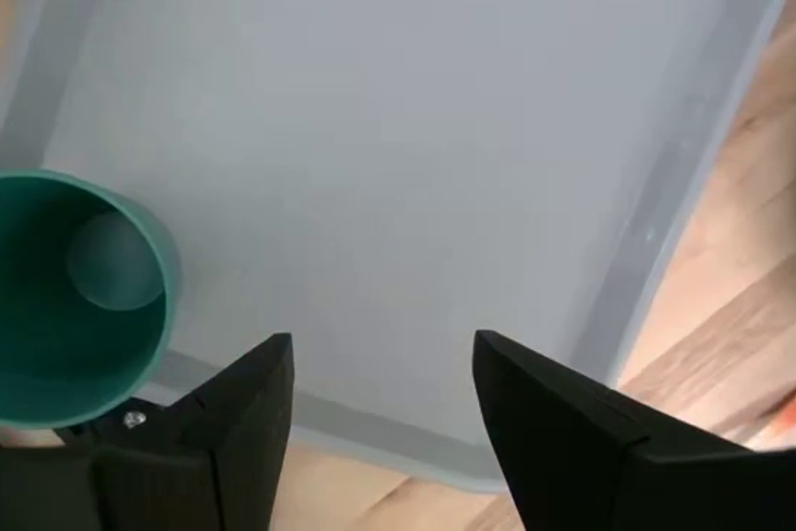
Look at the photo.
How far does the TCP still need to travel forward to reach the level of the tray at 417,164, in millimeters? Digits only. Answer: 172
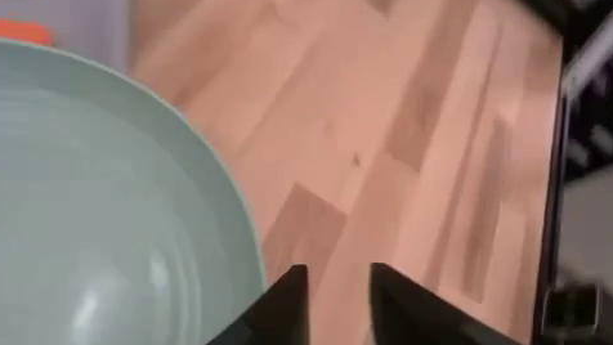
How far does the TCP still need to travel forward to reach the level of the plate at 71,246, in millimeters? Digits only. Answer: 102
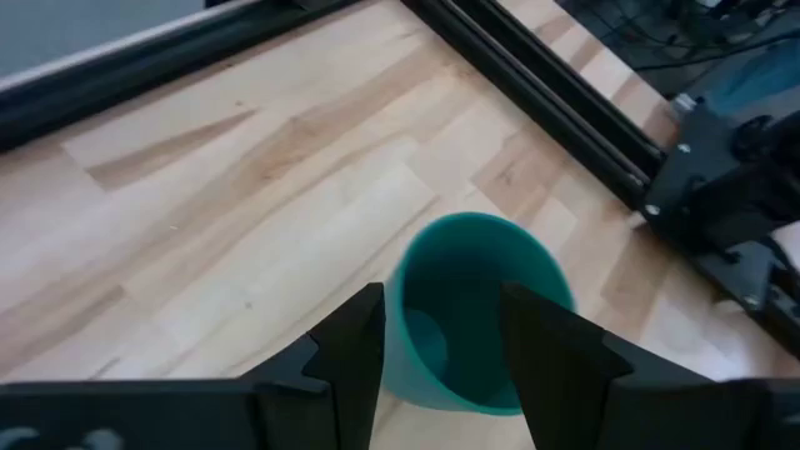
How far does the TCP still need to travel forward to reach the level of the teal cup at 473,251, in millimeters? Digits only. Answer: 80
